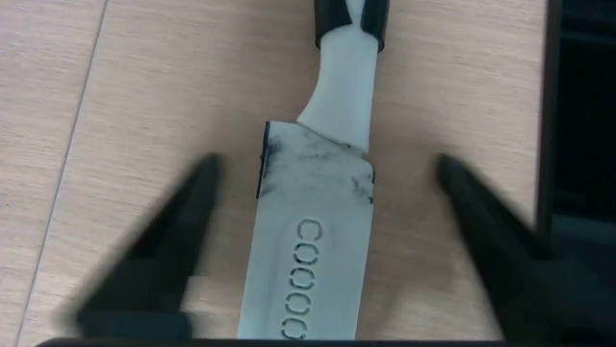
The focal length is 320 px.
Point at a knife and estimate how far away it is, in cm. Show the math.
Location: (313, 225)
Edge pixels: (262, 162), (375, 177)
Apparent size = √((375 − 262)² + (177 − 162)²) = 114 px
True size ≈ 4.5 cm
Distance = focal length × true size ÷ apparent size = 320 × 4.5 ÷ 114 = 12.6 cm
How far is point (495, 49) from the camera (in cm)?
15.4
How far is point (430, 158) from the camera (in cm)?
14.4
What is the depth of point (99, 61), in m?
0.153
